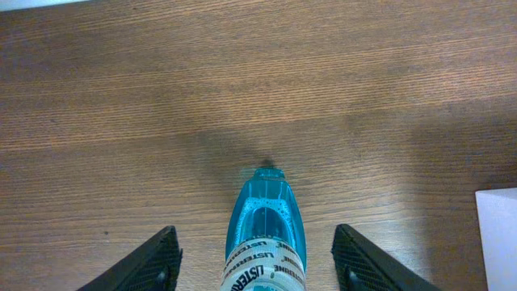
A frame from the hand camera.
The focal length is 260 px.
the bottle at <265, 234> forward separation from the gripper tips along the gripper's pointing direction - 1 centimeter
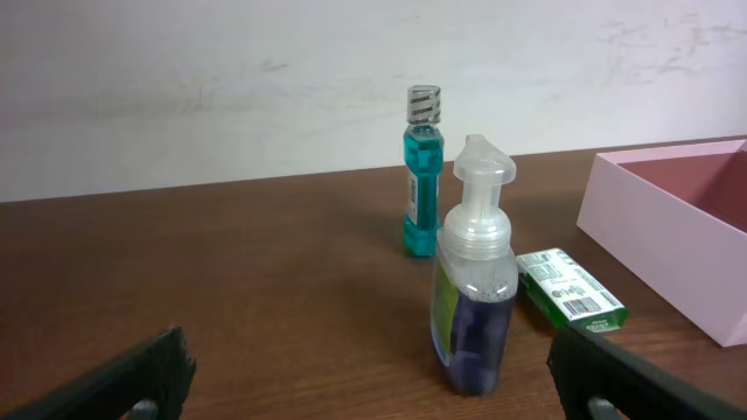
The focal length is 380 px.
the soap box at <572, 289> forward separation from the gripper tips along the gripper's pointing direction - 19 centimeters
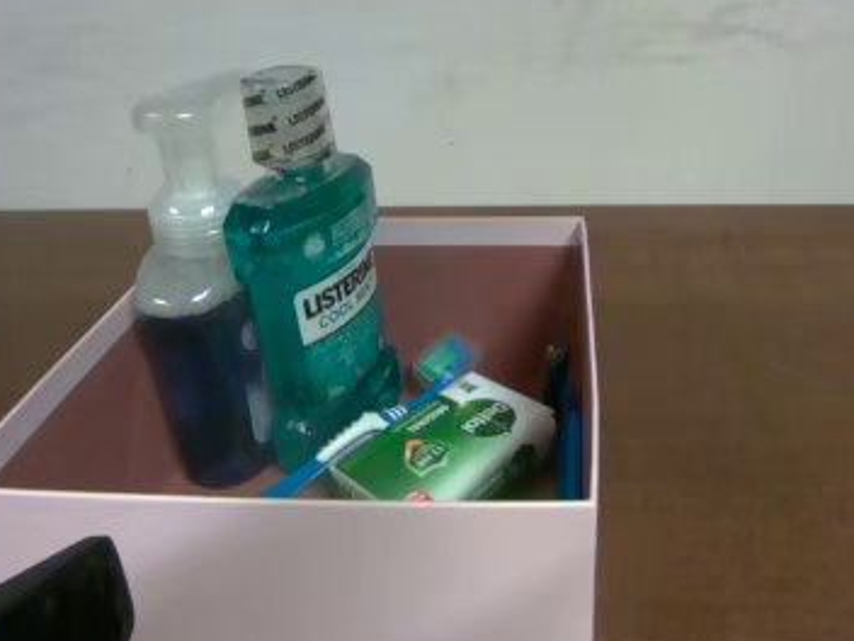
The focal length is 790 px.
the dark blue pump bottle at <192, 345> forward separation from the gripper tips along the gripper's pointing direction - 21 centimeters
